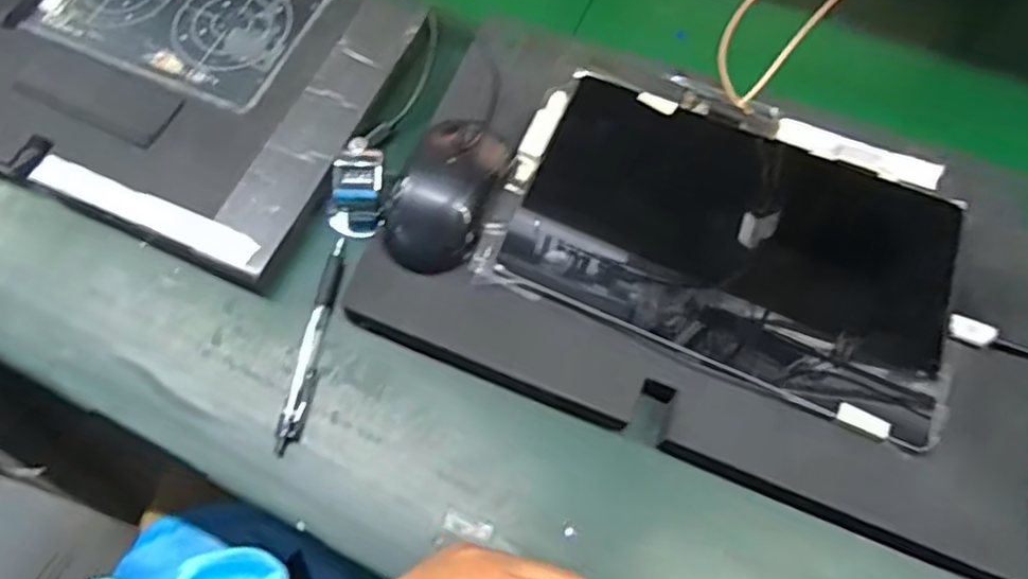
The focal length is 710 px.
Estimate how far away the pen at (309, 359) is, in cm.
45.2
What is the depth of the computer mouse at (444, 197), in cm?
46.2
